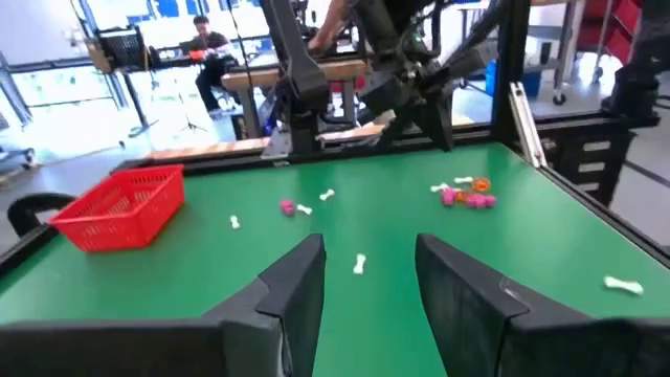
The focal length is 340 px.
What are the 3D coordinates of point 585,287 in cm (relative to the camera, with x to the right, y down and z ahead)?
(22.5, 8.7, 30.5)

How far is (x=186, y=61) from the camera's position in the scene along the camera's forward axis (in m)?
3.06

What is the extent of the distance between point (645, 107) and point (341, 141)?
55.4 cm

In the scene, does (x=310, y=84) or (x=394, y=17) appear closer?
(x=394, y=17)

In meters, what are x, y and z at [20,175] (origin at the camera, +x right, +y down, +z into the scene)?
(-2.593, -0.130, 2.742)

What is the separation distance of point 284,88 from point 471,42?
1.044ft

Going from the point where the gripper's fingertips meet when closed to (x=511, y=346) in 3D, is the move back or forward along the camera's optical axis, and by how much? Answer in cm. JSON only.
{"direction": "back", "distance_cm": 5.3}

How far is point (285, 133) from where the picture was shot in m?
0.74

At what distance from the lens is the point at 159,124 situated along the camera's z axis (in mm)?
3747

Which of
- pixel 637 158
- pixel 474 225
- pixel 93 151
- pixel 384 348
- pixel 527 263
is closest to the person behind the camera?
pixel 384 348

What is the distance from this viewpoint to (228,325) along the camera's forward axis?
3.9cm

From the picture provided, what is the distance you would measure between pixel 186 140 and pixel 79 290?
3007mm

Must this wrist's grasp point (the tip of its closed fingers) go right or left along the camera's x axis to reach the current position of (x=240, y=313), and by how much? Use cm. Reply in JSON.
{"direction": "left", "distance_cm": 2.7}

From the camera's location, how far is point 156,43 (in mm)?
3024

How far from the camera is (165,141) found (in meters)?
3.14

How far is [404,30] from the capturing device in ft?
1.26

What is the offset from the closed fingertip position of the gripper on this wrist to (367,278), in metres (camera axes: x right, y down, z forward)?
(0.020, 0.069, 0.235)

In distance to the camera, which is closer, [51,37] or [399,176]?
[399,176]

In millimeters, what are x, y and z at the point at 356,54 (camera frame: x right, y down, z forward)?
(92, -689, 1713)

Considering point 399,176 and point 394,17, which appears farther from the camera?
point 399,176

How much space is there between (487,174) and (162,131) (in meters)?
3.65

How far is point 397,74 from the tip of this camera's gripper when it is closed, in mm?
301

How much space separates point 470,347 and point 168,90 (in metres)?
4.13

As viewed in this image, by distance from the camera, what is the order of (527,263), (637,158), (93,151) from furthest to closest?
(93,151), (637,158), (527,263)

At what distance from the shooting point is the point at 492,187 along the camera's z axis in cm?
48.2

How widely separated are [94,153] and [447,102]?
356.2 cm

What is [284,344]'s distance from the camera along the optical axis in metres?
0.06
